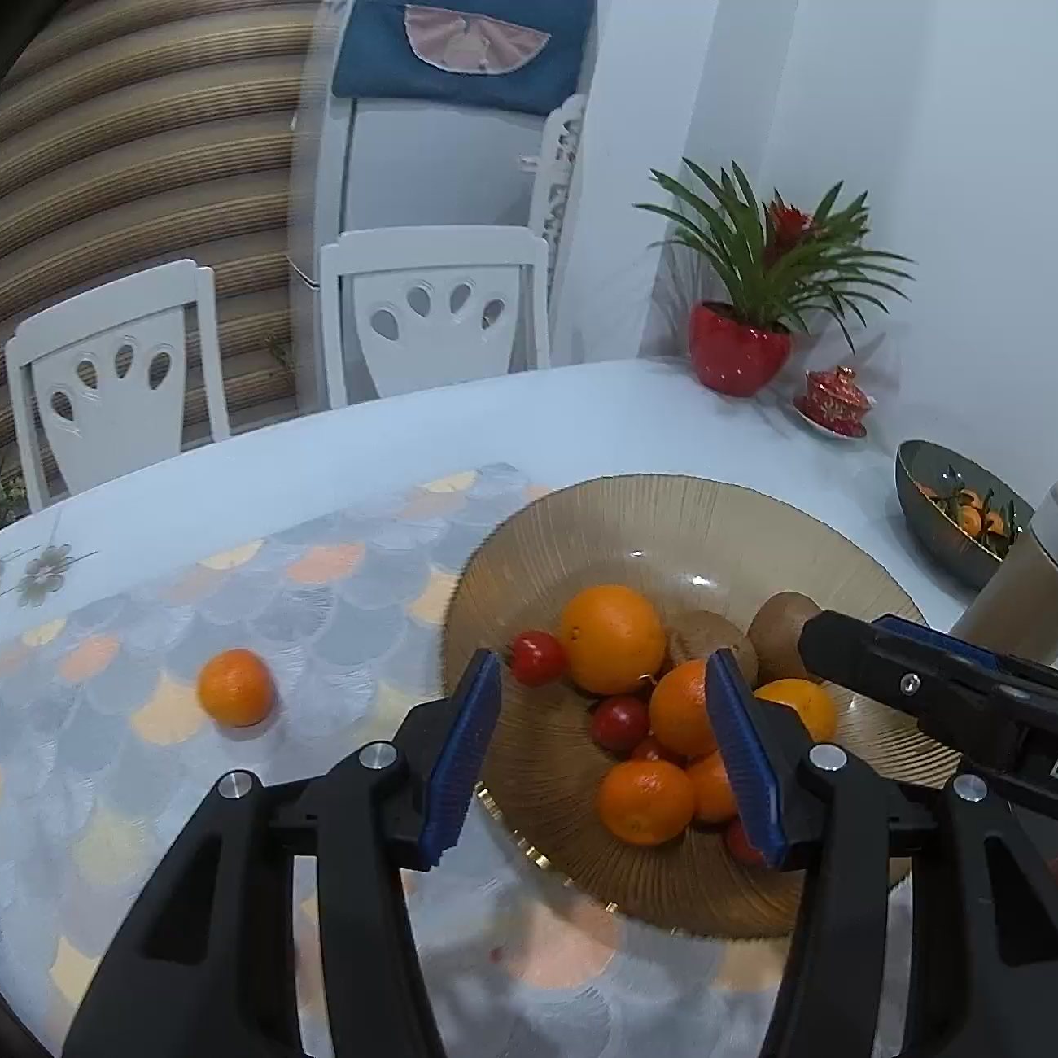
* **object width the orange @ <610, 633> (cm):** 5
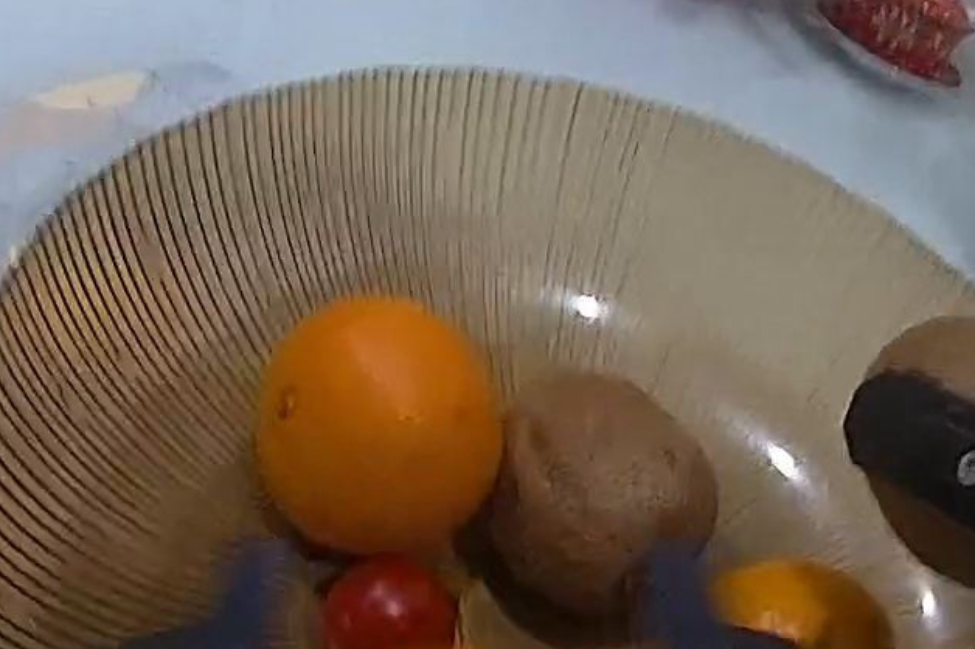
* **object width the large orange @ <376, 443> (cm):** 5
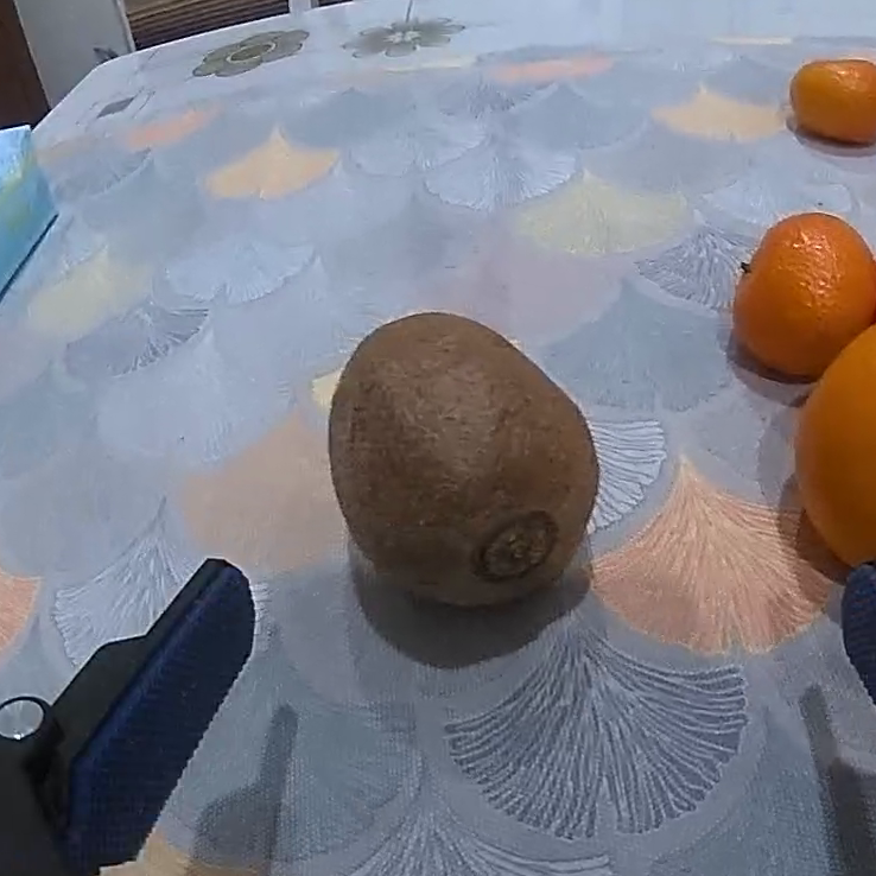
* **object width the kiwi @ <462, 461> (cm):** 5
